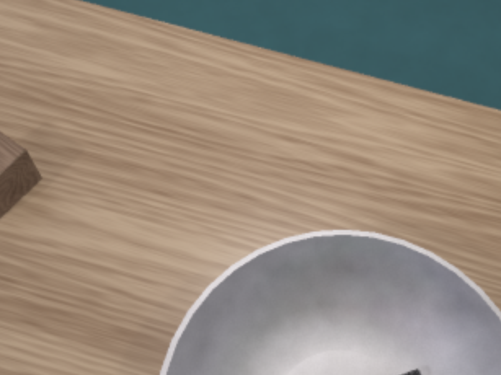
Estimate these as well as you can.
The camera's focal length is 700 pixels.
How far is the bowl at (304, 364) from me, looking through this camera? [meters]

Roughly 0.390 m from the viewpoint.

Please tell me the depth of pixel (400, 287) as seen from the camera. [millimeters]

Maybe 392 mm.

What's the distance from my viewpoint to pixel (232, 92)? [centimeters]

The depth is 48.5 cm.

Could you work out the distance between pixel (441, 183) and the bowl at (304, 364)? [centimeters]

Roughly 15.1 cm.

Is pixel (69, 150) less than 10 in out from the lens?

nope

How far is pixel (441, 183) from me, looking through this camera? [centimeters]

The depth is 44.9 cm.

